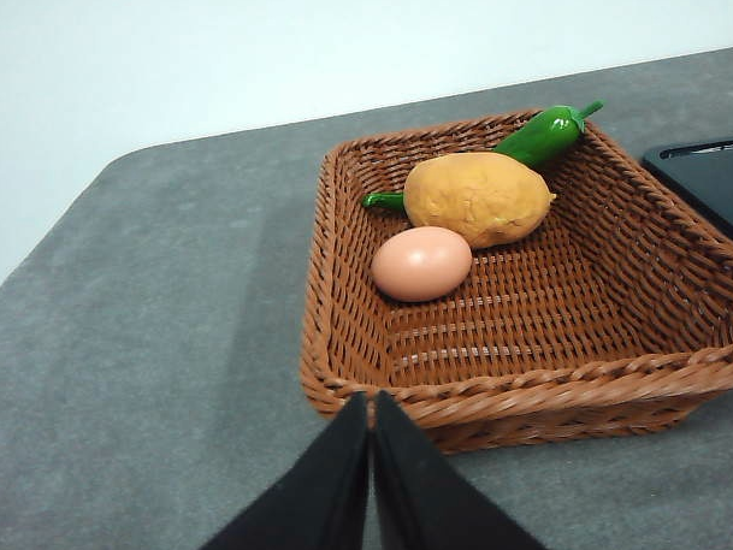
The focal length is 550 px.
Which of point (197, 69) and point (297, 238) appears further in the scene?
point (197, 69)

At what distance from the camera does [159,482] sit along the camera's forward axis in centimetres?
26.2

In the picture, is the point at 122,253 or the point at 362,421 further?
the point at 122,253

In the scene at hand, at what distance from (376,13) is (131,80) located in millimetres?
298

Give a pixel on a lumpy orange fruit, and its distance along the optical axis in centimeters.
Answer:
[478,197], 33.4 centimeters

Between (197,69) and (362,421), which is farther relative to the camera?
(197,69)

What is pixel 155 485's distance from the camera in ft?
0.855

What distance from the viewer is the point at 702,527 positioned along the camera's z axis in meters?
0.205

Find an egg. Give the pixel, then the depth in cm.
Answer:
(421, 264), 31.0 cm

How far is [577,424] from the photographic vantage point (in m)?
0.233

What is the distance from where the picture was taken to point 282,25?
637 millimetres

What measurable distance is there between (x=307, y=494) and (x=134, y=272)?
1.306 ft

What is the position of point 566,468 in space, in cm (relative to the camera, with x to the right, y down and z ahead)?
(8.6, 8.3, 23.4)

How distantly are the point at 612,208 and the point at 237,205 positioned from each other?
0.329 m

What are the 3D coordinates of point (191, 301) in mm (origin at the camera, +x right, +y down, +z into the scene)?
(-123, 19, 388)

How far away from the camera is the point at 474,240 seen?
34.8 cm

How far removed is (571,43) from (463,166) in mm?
441

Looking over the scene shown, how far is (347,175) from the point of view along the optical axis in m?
0.417

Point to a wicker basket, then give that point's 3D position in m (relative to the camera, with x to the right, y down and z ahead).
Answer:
(650, 288), at (0.143, 0.007, 0.276)

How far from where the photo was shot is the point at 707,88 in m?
0.590

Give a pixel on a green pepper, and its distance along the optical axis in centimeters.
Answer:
[544,134], 37.9 centimeters
